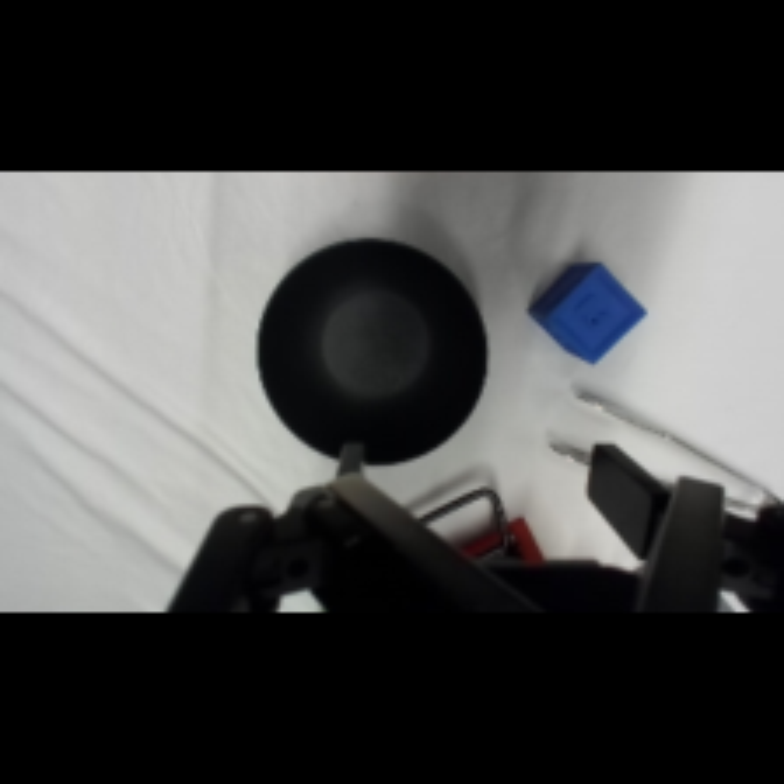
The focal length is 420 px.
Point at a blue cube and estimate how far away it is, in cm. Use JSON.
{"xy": [586, 309], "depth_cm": 32.7}
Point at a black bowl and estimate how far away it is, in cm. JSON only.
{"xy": [372, 344], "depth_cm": 37.9}
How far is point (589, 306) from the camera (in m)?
0.326
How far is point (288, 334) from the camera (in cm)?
35.3
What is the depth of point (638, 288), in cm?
37.3
